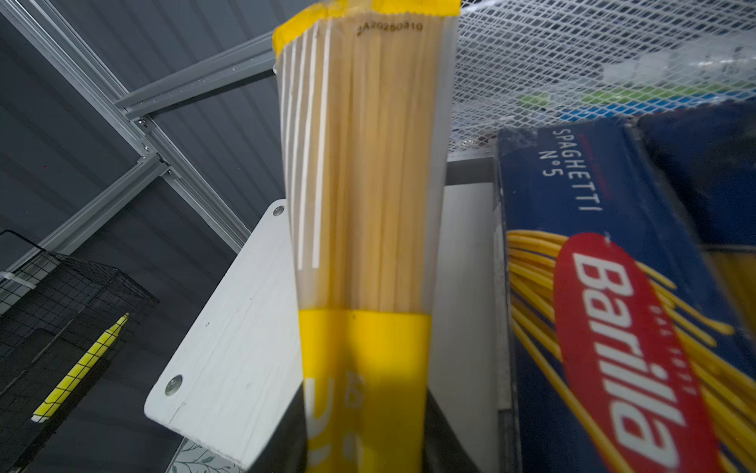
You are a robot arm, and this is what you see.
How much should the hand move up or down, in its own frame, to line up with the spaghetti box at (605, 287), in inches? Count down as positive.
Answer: -1.1
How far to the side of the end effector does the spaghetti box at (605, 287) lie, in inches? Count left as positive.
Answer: -3.5
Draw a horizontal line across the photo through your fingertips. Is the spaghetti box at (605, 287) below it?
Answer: no
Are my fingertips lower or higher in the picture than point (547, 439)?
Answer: higher
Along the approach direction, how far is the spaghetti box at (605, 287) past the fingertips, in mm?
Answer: 14
